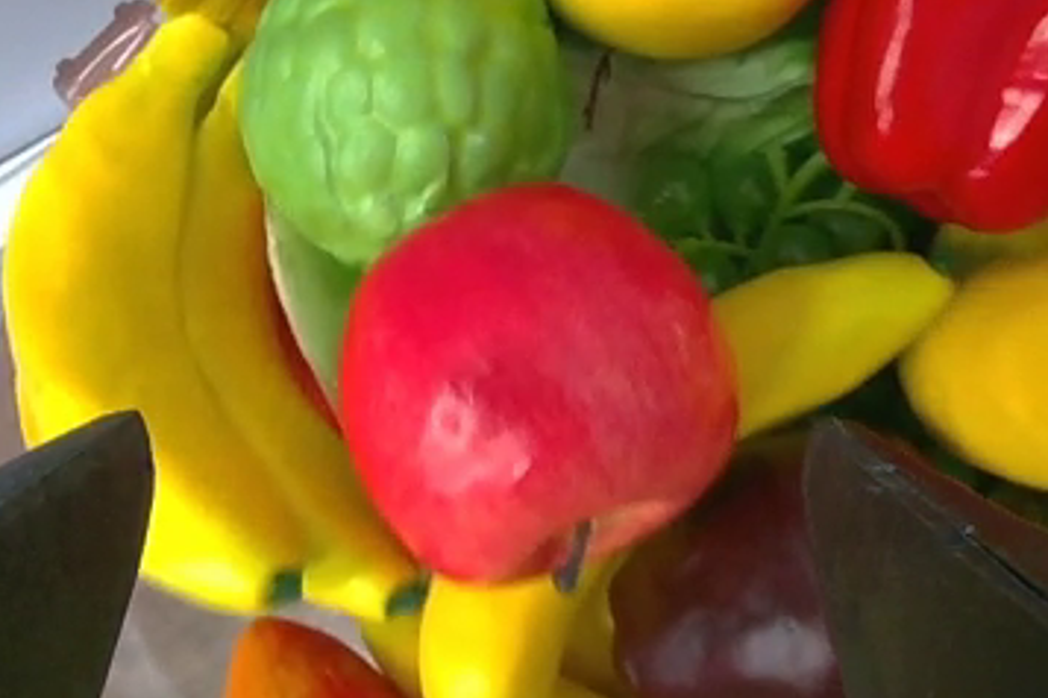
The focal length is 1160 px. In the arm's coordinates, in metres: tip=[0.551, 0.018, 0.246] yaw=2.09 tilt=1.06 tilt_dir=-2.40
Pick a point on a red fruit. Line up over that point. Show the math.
Red fruit: at (521, 370)
Going straight down, the gripper lands at: (602, 451)
Gap right in the image ≈ -0.013 m
Gap up in the image ≈ 0.014 m
Image right, in the arm's axes = (cos(yaw), sin(yaw)) = (cos(2.09), sin(2.09)) = (-0.496, 0.868)
Image up, in the arm's axes = (-sin(yaw), cos(yaw)) = (-0.868, -0.496)
Move = gap right · image right + gap up · image up = -0.013 · (-0.496, 0.868) + 0.014 · (-0.868, -0.496) = (-0.006, -0.018) m
New position = tip + move = (0.551, 0.018) + (-0.006, -0.018) = (0.545, 0.000) m
Distance to move = √((-0.006)² + (-0.018)²) = 0.019 m
Lined up already (within 0.02 m)? 0.019 < 0.02, so yes
